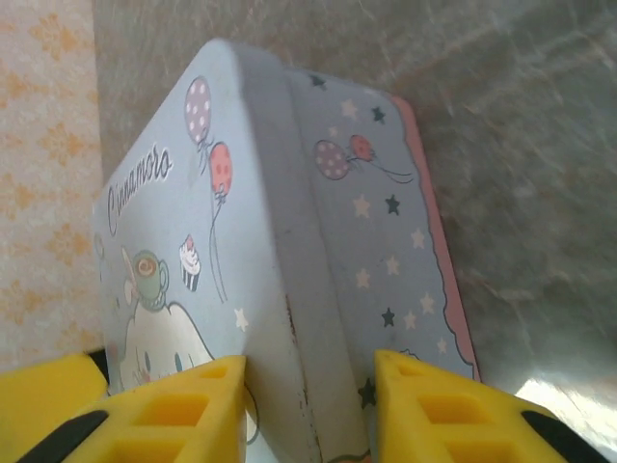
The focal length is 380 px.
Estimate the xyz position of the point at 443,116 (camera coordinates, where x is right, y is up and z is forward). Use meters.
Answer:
(0.045, 0.038, 0.127)

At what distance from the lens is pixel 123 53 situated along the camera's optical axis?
38.7 cm

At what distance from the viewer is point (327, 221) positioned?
92mm

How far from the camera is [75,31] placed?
517 mm

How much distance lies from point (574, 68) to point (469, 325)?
81mm

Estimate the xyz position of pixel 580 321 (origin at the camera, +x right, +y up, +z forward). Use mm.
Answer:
(73, -25, 102)

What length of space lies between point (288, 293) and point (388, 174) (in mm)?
55

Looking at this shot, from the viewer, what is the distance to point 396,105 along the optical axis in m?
0.127

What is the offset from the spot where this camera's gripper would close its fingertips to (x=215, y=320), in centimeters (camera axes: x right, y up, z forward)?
(-2.5, 1.1, 0.4)

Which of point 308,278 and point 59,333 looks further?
point 59,333

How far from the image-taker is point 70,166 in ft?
1.715

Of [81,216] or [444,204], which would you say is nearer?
[444,204]

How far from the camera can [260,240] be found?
79mm

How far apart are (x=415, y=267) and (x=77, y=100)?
0.579m

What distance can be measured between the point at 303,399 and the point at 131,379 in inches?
5.20

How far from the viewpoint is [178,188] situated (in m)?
0.111

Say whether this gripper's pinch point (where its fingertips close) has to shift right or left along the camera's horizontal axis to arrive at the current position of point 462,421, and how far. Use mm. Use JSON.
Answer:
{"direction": "right", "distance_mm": 28}

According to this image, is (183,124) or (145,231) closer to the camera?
(183,124)

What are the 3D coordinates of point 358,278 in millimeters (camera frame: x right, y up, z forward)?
(11, -12, 94)

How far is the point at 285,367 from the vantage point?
75mm

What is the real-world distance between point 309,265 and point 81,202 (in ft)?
1.839

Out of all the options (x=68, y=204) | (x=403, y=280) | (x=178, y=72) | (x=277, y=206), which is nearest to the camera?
(x=277, y=206)

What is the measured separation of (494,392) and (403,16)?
4.98 inches

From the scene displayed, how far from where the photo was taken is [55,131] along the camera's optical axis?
50.9cm

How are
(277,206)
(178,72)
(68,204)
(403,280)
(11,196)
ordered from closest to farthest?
1. (277,206)
2. (403,280)
3. (178,72)
4. (11,196)
5. (68,204)

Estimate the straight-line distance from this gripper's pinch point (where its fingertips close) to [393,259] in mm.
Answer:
36

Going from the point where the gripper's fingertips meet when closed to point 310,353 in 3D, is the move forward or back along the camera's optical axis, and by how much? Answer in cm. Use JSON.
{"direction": "back", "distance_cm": 1.8}
